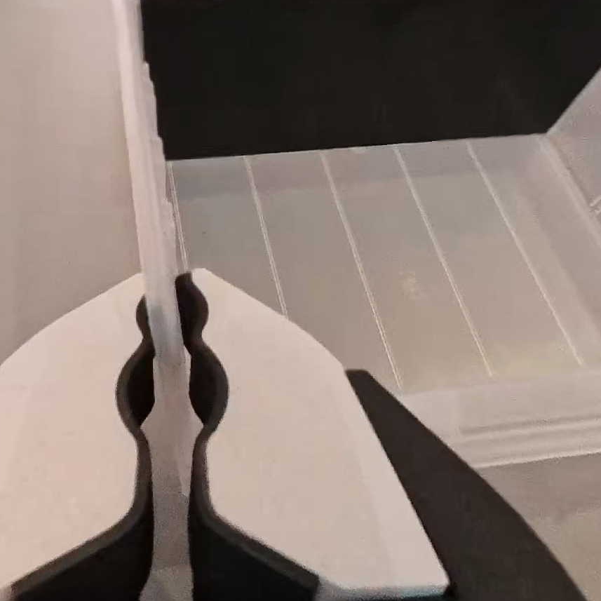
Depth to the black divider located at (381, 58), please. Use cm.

23.1 cm

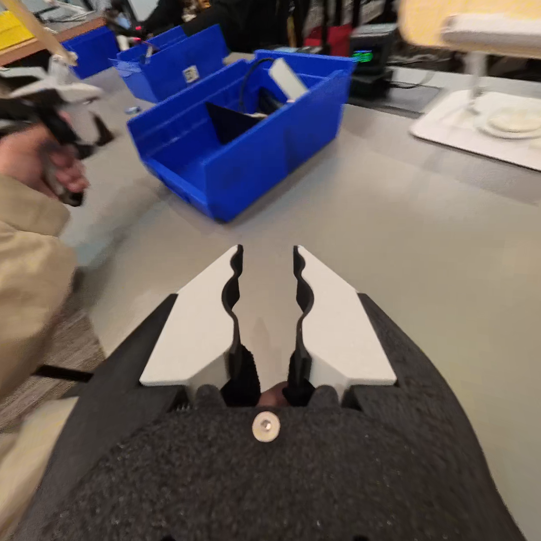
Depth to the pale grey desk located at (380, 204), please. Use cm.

30.3 cm

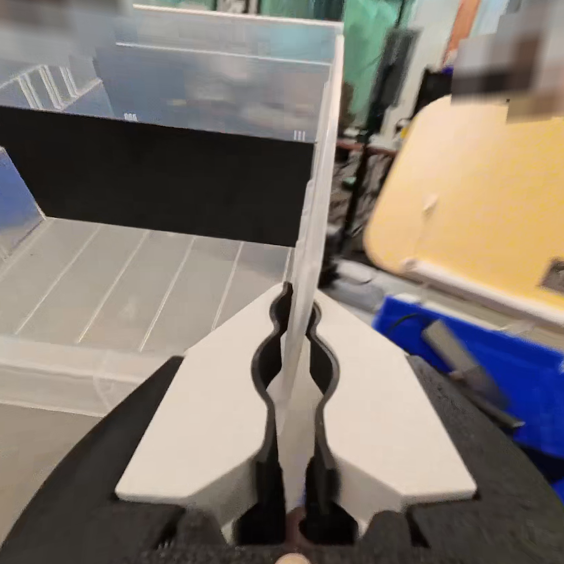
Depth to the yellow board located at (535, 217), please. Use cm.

44.3 cm

